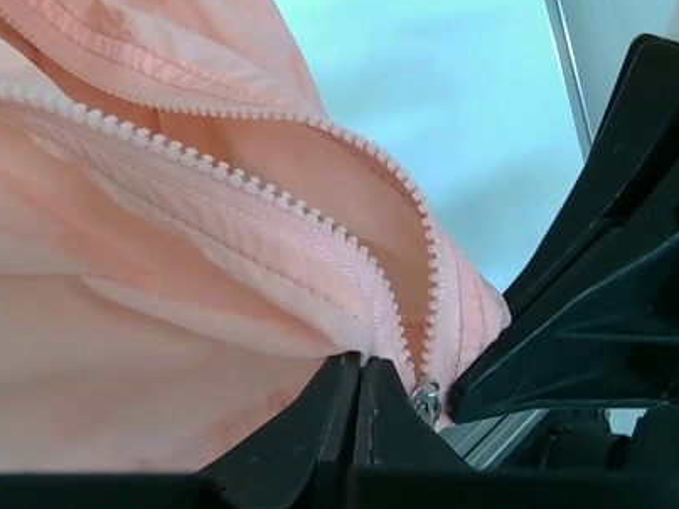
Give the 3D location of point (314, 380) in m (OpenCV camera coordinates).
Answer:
(-0.005, 0.024, 0.124)

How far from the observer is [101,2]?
212 millimetres

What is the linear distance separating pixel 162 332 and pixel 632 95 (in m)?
0.149

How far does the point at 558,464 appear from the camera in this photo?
481 millimetres

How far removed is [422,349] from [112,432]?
9.8 cm

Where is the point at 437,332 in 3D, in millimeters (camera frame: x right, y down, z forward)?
(24, 19, 162)

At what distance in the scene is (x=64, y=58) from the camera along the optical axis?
0.209 meters

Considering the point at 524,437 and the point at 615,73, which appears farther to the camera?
the point at 615,73

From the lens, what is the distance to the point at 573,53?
65.3cm

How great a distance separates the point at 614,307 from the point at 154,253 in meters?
0.125

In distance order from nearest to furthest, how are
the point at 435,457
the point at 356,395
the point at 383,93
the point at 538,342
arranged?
the point at 435,457, the point at 356,395, the point at 538,342, the point at 383,93

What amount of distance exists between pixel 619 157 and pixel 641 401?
0.075 meters

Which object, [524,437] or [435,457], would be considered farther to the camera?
[524,437]

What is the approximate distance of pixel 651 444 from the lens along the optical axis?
42.6 centimetres

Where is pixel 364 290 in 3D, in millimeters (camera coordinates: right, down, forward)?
(6, 9, 154)

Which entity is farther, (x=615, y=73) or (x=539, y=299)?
(x=615, y=73)

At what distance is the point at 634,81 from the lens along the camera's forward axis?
0.187 m

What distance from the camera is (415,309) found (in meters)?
0.164

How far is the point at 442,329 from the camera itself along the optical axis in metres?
0.162

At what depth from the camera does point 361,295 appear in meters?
0.154

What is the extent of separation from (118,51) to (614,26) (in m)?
0.574

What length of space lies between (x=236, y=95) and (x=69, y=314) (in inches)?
3.09

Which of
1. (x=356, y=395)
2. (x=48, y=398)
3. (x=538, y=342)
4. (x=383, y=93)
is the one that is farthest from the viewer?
(x=383, y=93)
